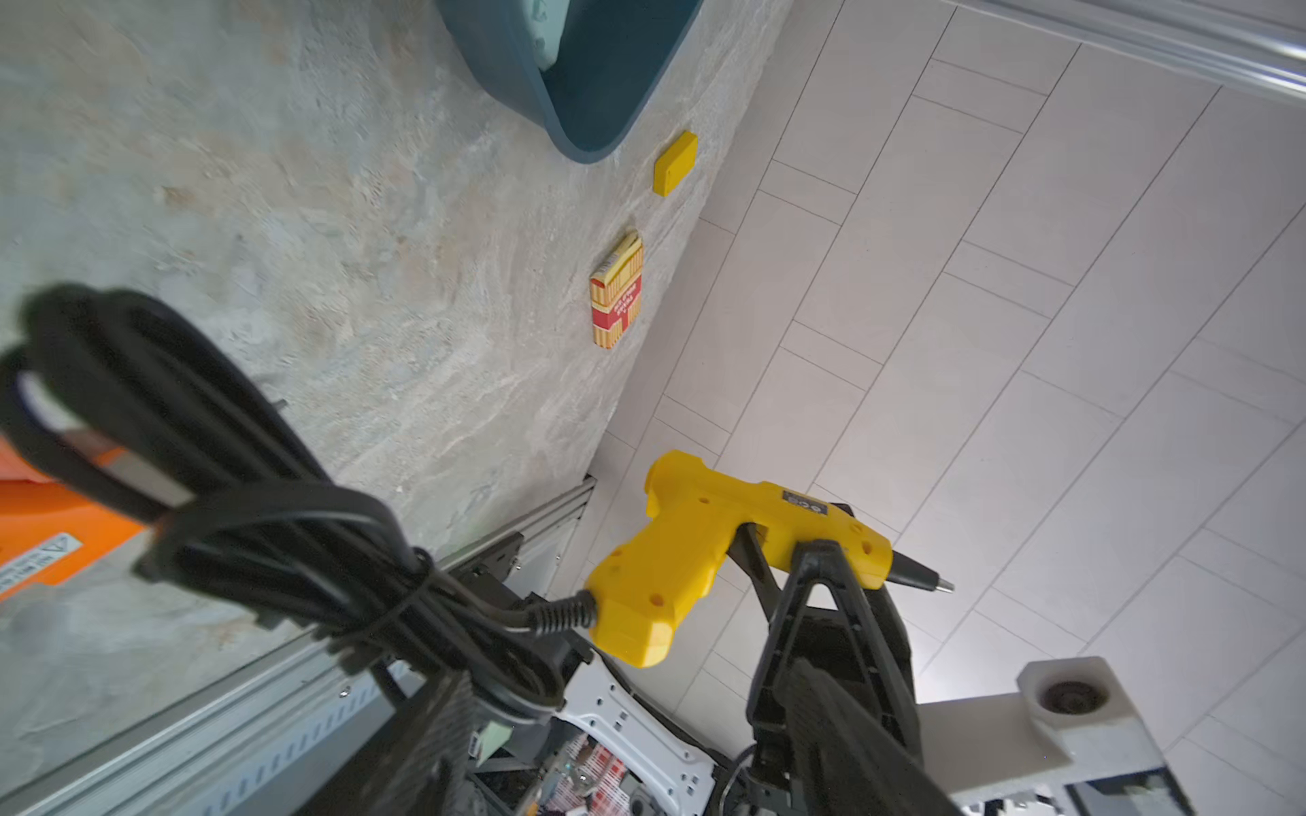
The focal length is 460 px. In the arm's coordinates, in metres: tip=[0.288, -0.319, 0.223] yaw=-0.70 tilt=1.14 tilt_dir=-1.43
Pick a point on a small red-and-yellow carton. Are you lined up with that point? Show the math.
Small red-and-yellow carton: pixel (614, 281)
Spot straight below the gripper: (403, 518)
Error right in the picture ~ 0.255 m
Error up in the picture ~ -0.227 m (measured in the arm's xy plane; from this camera angle, the point appears above the landing spot)
Picture right, in the arm's axes = (cos(yaw), sin(yaw)) = (cos(-0.70), sin(-0.70)) = (0.765, -0.644)
Picture up, in the arm's axes = (-sin(yaw), cos(yaw)) = (0.644, 0.765)
Move = error right * picture right + error up * picture up = 0.255 * (0.765, -0.644) + (-0.227) * (0.644, 0.765) = (0.049, -0.338) m
Target = tip + move = (0.288, -0.319) + (0.049, -0.338) = (0.337, -0.657) m
Distance to move = sqrt(0.049**2 + (-0.338)**2) = 0.342 m
Lined up (within 0.02 m)? 0.342 >= 0.02, so no
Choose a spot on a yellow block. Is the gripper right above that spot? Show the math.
Yellow block: pixel (673, 165)
Spot straight below the gripper: (403, 518)
Error right in the picture ~ 0.365 m
Error up in the picture ~ -0.182 m (measured in the arm's xy plane; from this camera angle, the point appears above the landing spot)
Picture right, in the arm's axes = (cos(yaw), sin(yaw)) = (cos(-0.70), sin(-0.70)) = (0.765, -0.644)
Picture up, in the arm's axes = (-sin(yaw), cos(yaw)) = (0.644, 0.765)
Move = error right * picture right + error up * picture up = 0.365 * (0.765, -0.644) + (-0.182) * (0.644, 0.765) = (0.162, -0.374) m
Target = tip + move = (0.288, -0.319) + (0.162, -0.374) = (0.450, -0.693) m
Distance to move = sqrt(0.162**2 + (-0.374)**2) = 0.408 m
Lined up (within 0.02 m)? 0.408 >= 0.02, so no
